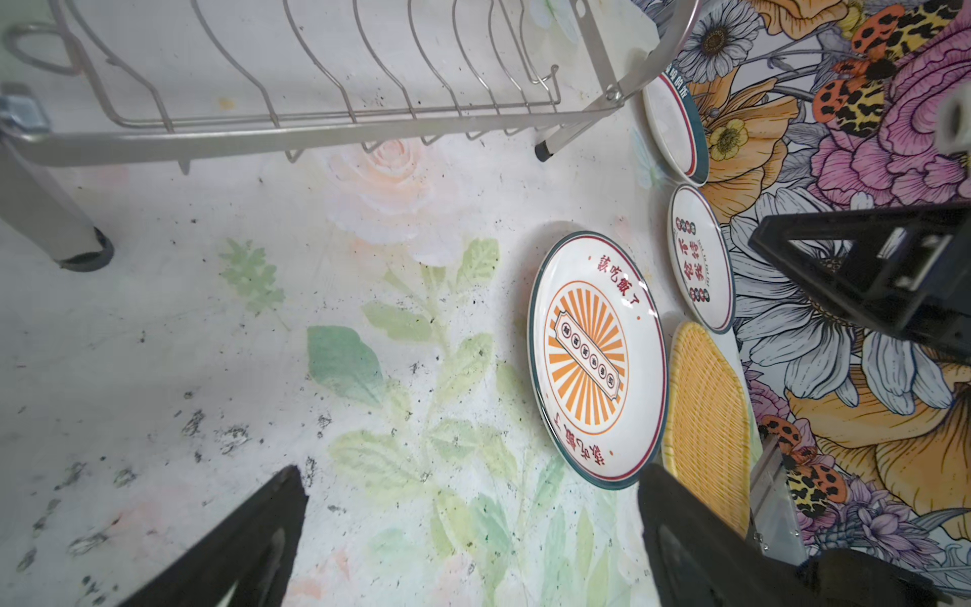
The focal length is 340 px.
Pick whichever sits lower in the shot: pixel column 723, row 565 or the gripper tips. pixel column 723, row 565
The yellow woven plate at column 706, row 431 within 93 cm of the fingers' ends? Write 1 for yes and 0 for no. 1
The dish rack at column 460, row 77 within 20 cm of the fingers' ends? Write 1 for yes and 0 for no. 0
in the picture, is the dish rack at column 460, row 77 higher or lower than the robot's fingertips higher
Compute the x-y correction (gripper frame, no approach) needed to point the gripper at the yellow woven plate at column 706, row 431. 26.4 cm right, 21.9 cm down
